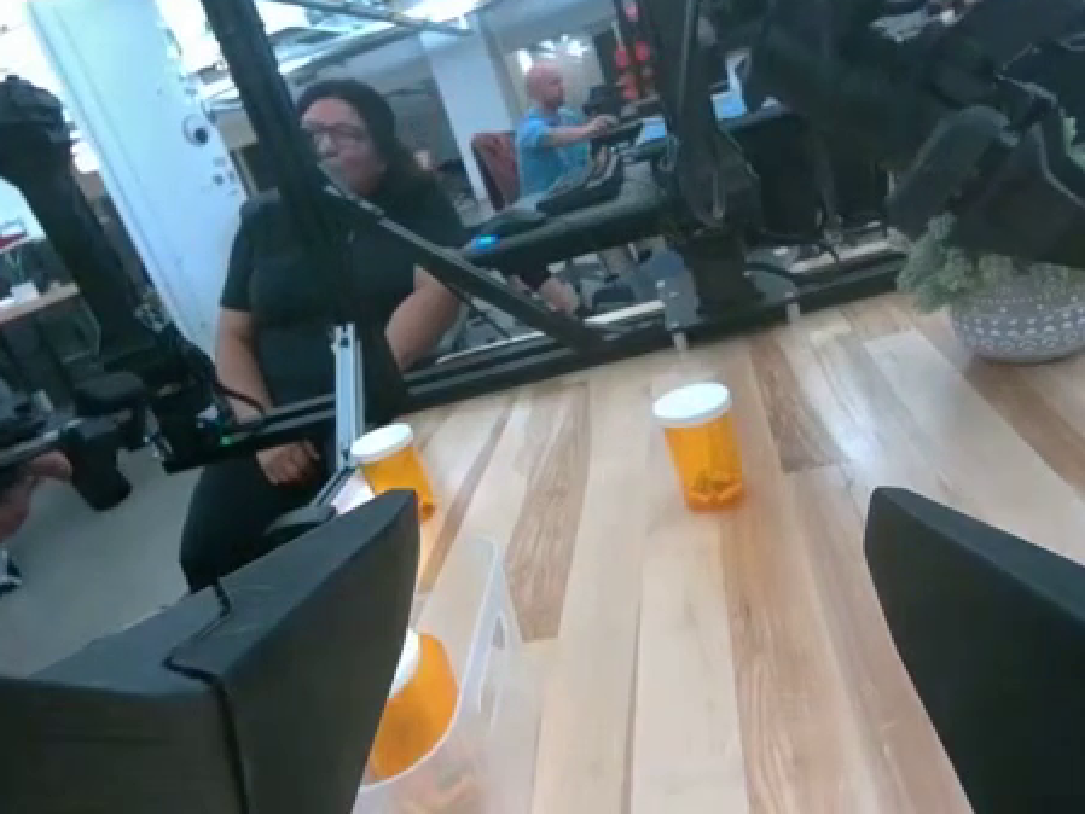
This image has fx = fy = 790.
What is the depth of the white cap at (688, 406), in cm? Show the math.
Physical size ≈ 4.4 cm
Endpoints: (654, 418), (728, 393)
Size in pixels = √((728 - 654)² + (418 - 393)²) = 78 px
Depth = focal length × physical size / size in pixels = 790 × 4.4 / 78 = 44.6 cm
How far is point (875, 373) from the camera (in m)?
0.568
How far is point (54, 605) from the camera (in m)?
2.730
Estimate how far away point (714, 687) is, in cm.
33.6
